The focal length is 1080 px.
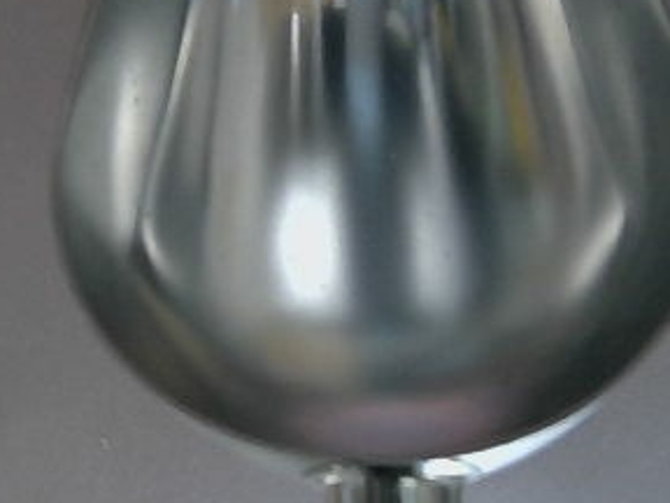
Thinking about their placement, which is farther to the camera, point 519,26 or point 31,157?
point 31,157

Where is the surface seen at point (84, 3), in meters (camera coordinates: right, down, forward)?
(-0.086, -0.085, 0.370)

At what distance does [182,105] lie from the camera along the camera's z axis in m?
0.14

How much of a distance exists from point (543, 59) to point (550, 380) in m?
0.04

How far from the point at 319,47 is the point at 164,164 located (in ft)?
0.08

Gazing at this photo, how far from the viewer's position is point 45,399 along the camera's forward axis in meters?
0.45

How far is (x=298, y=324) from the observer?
0.427 ft

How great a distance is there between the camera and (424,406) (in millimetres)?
128

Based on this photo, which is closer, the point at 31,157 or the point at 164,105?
the point at 164,105

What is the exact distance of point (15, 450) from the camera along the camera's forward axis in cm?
46.0

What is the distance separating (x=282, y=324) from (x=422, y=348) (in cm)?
1.7

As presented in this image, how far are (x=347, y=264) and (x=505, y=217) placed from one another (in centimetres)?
2.0

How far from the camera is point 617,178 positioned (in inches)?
5.54

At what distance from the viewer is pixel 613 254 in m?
0.14

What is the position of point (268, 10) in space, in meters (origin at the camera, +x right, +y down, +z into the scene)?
(-0.008, -0.031, 0.138)

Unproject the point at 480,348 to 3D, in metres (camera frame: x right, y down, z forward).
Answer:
(0.018, 0.012, 0.131)

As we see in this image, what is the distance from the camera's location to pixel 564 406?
0.14m

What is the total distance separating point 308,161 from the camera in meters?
0.13

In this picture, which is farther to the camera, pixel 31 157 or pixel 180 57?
pixel 31 157

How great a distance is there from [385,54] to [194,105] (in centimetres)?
2.6

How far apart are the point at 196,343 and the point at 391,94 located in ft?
0.13
